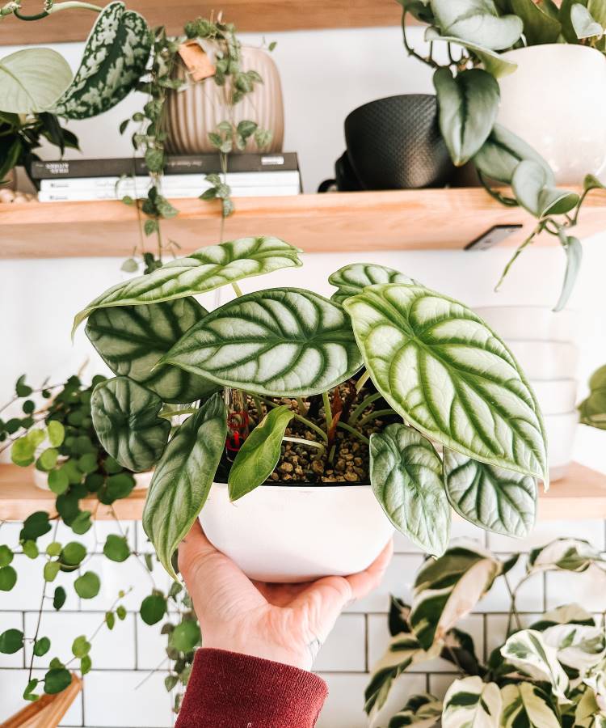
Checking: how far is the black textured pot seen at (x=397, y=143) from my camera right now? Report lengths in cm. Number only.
67.0
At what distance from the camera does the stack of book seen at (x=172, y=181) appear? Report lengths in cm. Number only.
70.1
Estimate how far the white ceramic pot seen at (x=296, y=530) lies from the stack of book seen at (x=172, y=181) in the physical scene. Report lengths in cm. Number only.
40.9
